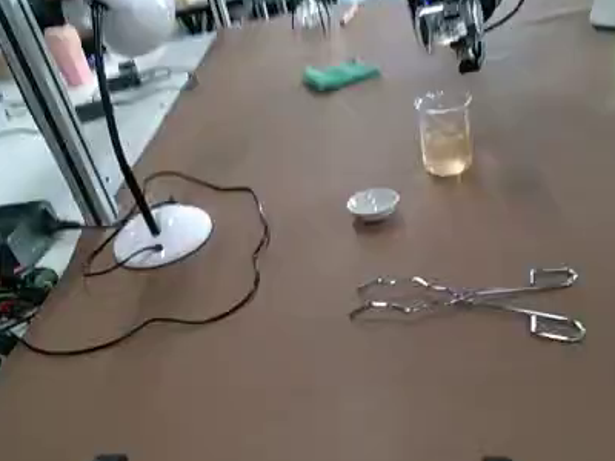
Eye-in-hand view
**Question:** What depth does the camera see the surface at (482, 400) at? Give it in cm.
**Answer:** approximately 49 centimetres

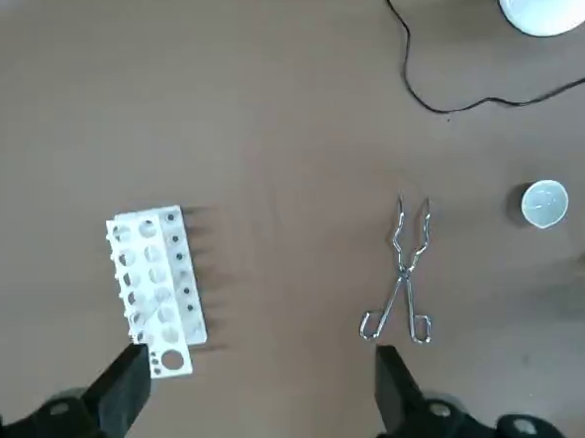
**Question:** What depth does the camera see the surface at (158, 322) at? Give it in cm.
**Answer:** approximately 50 centimetres

